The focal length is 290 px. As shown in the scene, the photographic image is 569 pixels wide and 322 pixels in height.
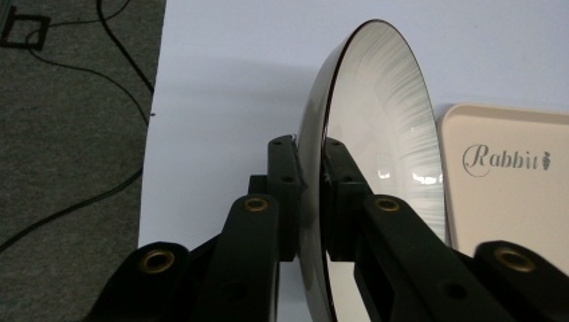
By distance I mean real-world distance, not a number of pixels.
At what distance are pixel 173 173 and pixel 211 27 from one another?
12.9 centimetres

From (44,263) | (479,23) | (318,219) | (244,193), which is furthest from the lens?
(44,263)

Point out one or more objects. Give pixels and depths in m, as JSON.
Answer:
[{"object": "plate", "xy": [376, 146], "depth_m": 0.181}]

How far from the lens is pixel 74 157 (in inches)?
30.73

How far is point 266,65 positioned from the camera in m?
0.25

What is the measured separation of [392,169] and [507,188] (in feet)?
0.54

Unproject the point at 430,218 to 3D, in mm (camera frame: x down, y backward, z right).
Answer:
(37, -191, 96)

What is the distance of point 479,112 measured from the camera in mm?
277

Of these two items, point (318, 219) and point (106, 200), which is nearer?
point (318, 219)

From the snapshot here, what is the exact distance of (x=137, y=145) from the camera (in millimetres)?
819

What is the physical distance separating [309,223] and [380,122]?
0.11 metres

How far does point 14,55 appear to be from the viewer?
819 millimetres

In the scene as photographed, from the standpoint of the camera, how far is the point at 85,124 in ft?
2.65

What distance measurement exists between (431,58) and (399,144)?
6.18 inches

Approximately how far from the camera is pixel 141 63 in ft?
2.89

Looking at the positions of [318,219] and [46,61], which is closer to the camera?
[318,219]

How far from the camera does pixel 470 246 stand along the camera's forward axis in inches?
9.75

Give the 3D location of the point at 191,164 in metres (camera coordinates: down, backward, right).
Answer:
(0.002, -0.221, -0.071)
